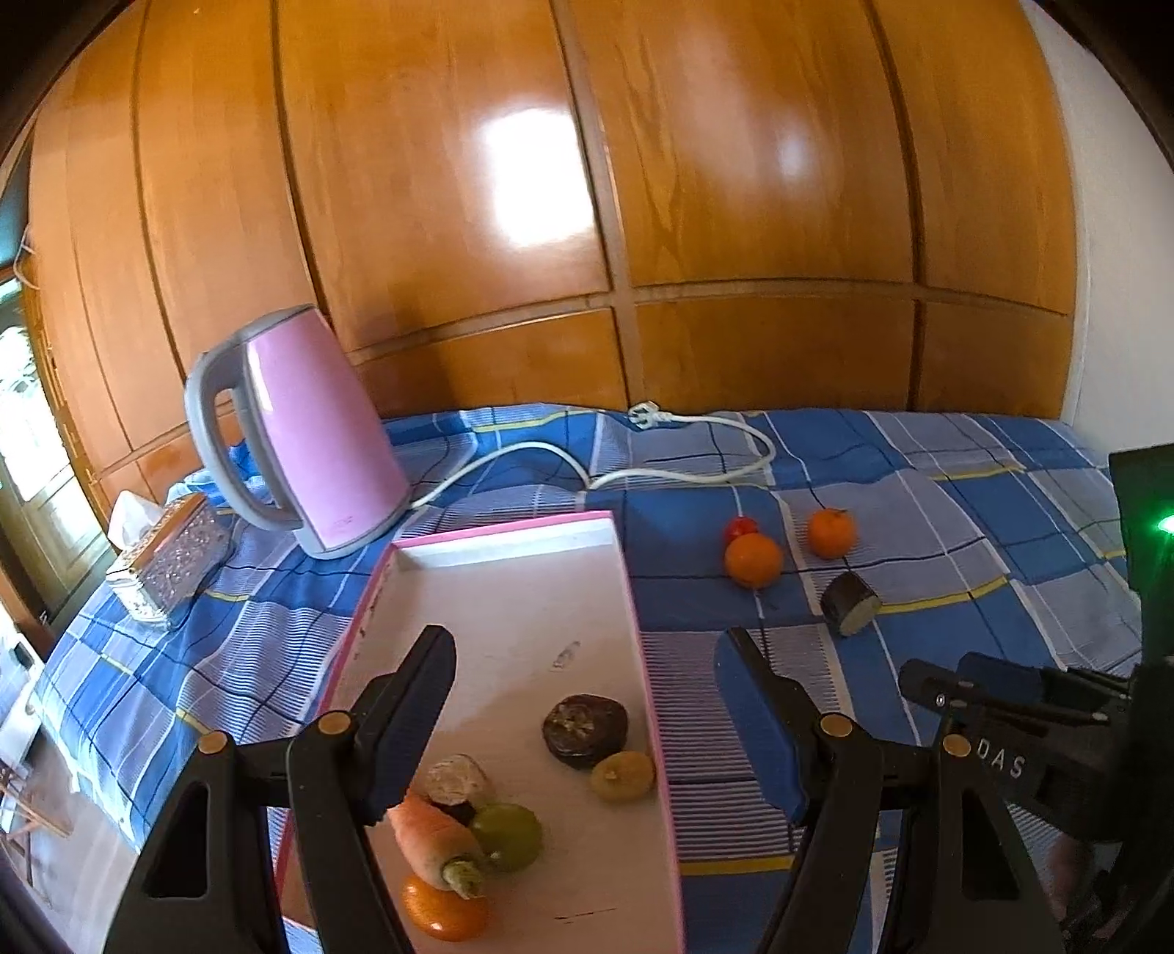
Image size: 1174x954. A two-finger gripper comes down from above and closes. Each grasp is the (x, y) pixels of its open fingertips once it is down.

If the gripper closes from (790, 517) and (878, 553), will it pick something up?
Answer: Yes

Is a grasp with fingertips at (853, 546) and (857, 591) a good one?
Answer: No

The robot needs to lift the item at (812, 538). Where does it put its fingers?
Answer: [[788, 533], [872, 541]]

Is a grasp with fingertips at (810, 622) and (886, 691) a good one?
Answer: No

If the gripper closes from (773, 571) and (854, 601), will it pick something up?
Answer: No

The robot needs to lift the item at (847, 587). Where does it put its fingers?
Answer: [[807, 596], [891, 625]]

